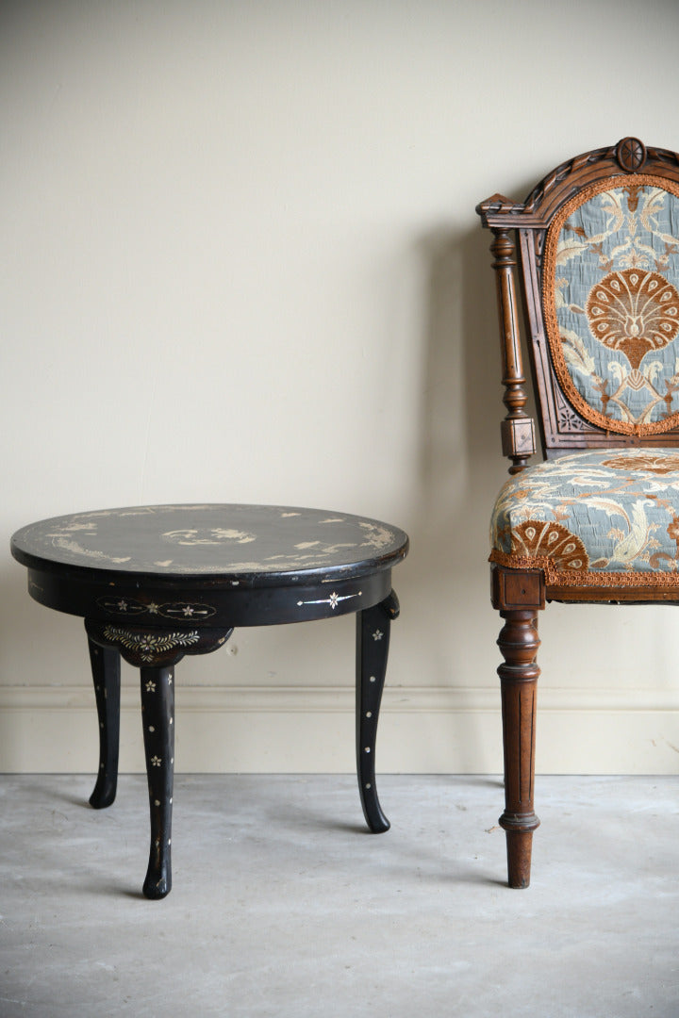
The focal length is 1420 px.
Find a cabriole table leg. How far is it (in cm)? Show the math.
Location: (157, 772)
Edges: (157, 668), (160, 895)
Apparent span = √((160 − 157)² + (895 − 668)²) = 227 px
True span ≈ 26.8 cm
Distance from the camera = focal length × true span / apparent span = 1420 × 26.8 / 227 = 167.6 cm
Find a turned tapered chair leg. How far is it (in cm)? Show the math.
Location: (518, 738)
Edges: (518, 612), (518, 887)
Apparent span = 887 − 612 = 275 px
True span ≈ 33.1 cm
Distance from the camera = focal length × true span / apparent span = 1420 × 33.1 / 275 = 170.9 cm
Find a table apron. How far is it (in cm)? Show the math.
Location: (206, 599)
Edges: (32, 597), (383, 599)
Apparent span = √((383 − 32)² + (599 − 597)²) = 351 px
True span ≈ 39.7 cm
Distance from the camera = focal length × true span / apparent span = 1420 × 39.7 / 351 = 160.6 cm
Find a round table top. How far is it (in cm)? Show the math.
Location: (209, 542)
Edges: (11, 542), (405, 542)
Apparent span = 405 − 11 = 394 px
True span ≈ 48.0 cm
Distance from the camera = focal length × true span / apparent span = 1420 × 48.0 / 394 = 173.0 cm
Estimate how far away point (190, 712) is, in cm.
211.7
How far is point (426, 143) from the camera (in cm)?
204.9
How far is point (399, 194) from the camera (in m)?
2.060
